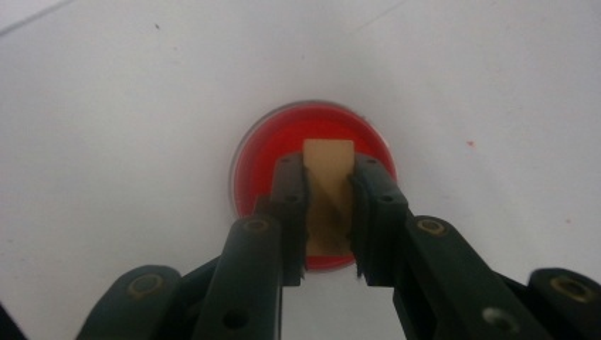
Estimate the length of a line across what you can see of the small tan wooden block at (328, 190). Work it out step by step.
Physical size ≈ 3.5 cm
Edge pixels: (328, 140), (328, 254)
Size in pixels = 254 − 140 = 114 px
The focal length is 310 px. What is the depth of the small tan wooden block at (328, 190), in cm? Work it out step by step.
Distance from the camera = focal length × physical size ÷ size in pixels = 310 × 3.5 ÷ 114 = 9.5 cm
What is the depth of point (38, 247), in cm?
14.0
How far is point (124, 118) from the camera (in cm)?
14.6
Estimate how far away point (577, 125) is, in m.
0.178
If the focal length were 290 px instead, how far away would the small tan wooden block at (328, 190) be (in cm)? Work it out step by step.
Distance from the camera = focal length × physical size ÷ size in pixels = 290 × 3.5 ÷ 114 = 8.9 cm
